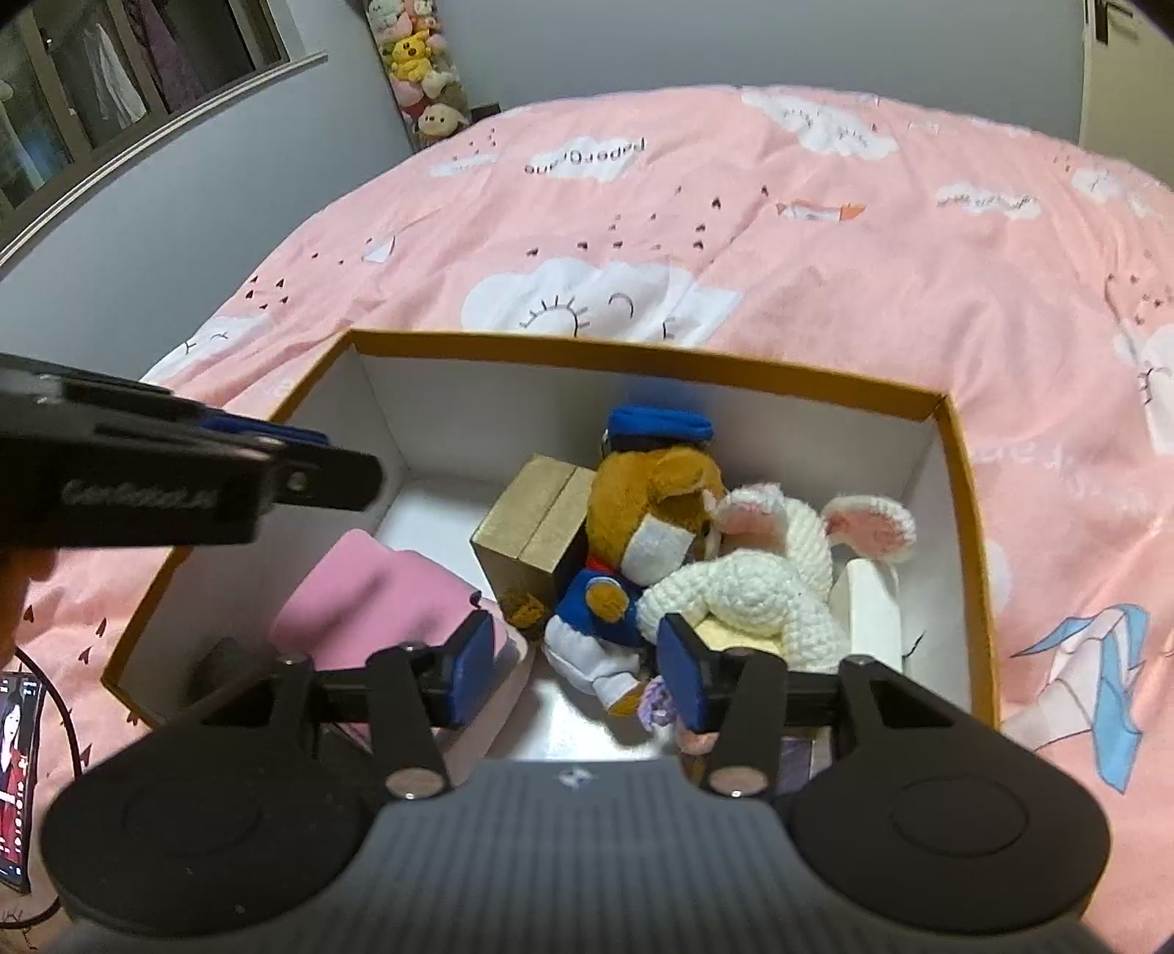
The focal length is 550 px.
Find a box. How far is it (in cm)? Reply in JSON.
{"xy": [532, 541], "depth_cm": 23.5}
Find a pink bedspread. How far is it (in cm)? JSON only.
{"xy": [996, 266], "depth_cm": 30.1}
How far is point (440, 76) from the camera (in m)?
1.588
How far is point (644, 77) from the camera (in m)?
1.533
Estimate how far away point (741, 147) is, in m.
0.560
